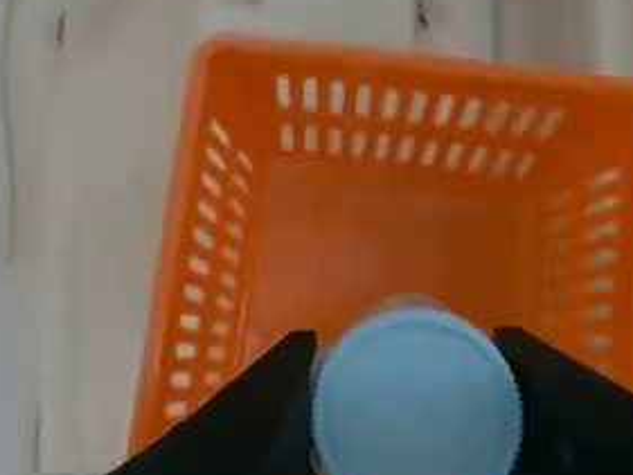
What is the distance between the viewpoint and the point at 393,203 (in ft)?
0.74

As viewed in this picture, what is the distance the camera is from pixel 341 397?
0.297ft

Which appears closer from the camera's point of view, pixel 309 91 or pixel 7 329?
pixel 309 91

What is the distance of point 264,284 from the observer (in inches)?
8.75

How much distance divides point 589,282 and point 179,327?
107 mm

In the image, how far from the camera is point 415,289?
220 millimetres

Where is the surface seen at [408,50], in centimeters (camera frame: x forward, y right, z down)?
(23.6, 3.0, -6.1)

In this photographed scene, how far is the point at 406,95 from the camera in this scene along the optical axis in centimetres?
18.4

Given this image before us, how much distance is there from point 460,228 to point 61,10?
5.82 inches

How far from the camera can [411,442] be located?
0.09 meters

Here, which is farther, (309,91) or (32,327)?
(32,327)

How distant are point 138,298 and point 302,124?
2.88 inches

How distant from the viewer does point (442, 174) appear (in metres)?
0.22

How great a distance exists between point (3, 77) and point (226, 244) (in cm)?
9.9

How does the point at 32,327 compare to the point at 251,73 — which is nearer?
the point at 251,73

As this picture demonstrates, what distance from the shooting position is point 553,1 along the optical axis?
237 mm

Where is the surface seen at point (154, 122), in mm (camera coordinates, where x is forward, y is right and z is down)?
(234, -51, -36)
